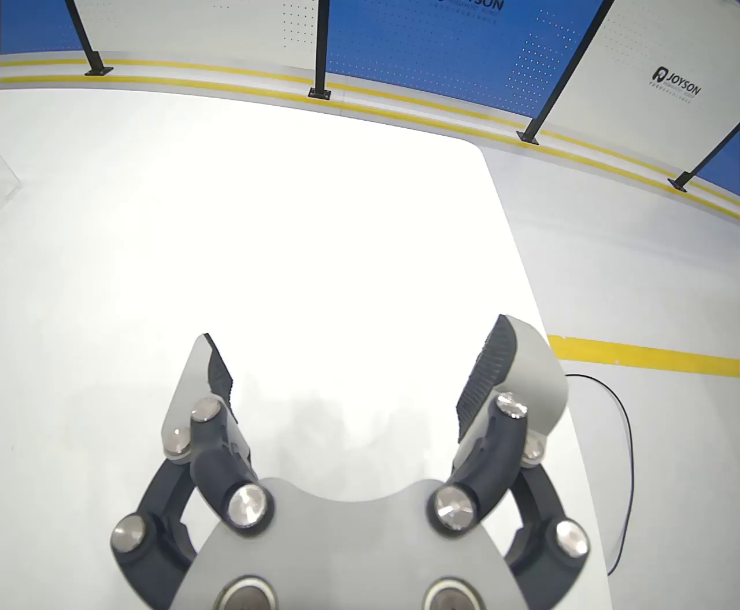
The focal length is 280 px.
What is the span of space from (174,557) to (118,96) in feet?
1.88

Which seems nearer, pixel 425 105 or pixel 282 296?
pixel 282 296

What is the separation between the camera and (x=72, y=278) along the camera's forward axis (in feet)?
0.71

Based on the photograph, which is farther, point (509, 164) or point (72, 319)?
point (509, 164)

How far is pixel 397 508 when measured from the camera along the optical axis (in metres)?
0.06

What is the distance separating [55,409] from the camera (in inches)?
6.54

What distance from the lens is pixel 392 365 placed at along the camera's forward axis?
0.22 m

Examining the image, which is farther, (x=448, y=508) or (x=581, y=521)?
(x=581, y=521)

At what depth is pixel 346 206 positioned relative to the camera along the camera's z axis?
12.23 inches

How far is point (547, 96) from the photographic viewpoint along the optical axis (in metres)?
1.69

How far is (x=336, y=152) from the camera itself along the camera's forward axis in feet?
1.21

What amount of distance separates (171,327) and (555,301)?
1321 mm

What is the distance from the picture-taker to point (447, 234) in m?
0.31

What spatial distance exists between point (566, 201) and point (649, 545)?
1639mm

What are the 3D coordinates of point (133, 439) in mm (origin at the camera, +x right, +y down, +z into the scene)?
(-137, 79, 165)

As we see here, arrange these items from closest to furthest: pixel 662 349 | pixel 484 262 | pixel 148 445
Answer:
pixel 148 445 → pixel 484 262 → pixel 662 349

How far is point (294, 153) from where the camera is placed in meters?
0.35

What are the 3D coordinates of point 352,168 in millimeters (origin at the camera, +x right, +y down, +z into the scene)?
(-13, -175, 353)

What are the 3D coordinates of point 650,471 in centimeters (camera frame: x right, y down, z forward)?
(92.4, 52.2, 83.6)

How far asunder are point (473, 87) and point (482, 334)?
2129 millimetres

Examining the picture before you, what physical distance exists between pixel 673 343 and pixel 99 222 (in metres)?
1.82

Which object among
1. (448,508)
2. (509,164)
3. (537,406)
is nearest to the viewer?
(448,508)

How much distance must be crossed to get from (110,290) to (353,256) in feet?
0.66
